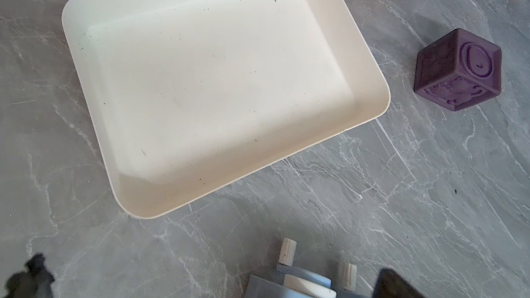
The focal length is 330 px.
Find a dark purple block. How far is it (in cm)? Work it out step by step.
Pixel: (458, 79)
Opposite edges: (457, 110), (459, 29)
Apparent span = sqrt((459 - 457)^2 + (110 - 29)^2) = 81 px
Physical span: about 8.6 cm
Depth = focal length * physical span / apparent span = 330 * 8.6 / 81 = 35.0 cm
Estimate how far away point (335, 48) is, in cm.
36.5
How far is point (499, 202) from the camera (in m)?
0.364
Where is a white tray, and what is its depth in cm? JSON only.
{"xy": [227, 66], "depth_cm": 33.9}
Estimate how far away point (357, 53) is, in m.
0.345
